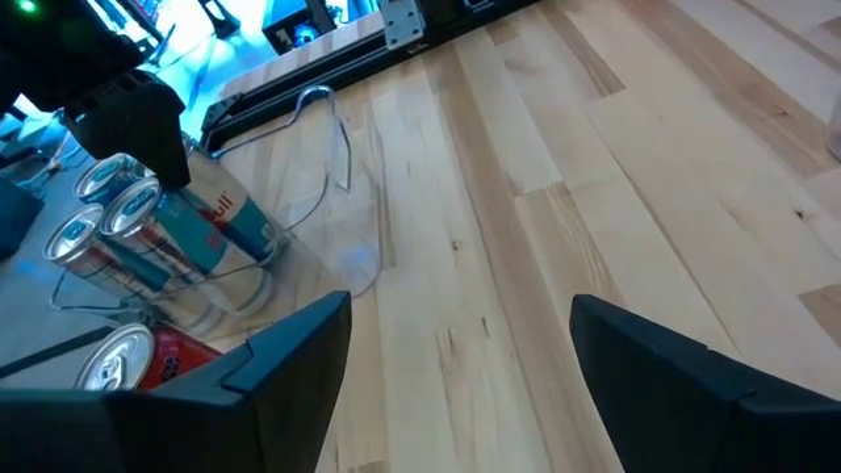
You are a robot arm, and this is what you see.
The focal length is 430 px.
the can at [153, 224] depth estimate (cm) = 30
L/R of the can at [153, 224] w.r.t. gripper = left
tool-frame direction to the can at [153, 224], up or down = down
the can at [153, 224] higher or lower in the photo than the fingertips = higher
